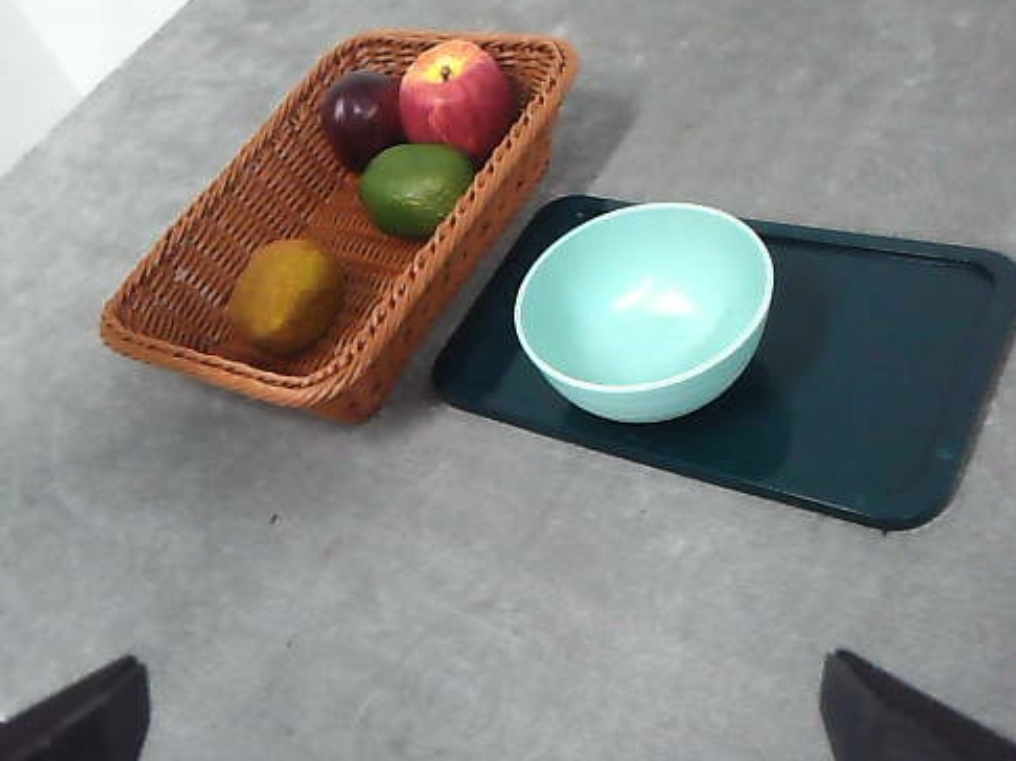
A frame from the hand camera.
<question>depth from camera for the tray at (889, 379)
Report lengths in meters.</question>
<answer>It's 0.437 m away.</answer>
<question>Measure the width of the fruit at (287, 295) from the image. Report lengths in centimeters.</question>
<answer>Maybe 5.9 cm.</answer>
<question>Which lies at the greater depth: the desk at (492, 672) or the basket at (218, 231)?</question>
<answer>The basket is the more distant one.</answer>
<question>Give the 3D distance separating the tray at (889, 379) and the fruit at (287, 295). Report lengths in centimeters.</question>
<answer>Looks like 31.8 cm.</answer>
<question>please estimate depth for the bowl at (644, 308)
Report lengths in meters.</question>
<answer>About 0.492 m from the camera.</answer>
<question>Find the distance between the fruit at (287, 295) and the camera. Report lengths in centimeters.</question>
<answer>About 53.1 cm.</answer>
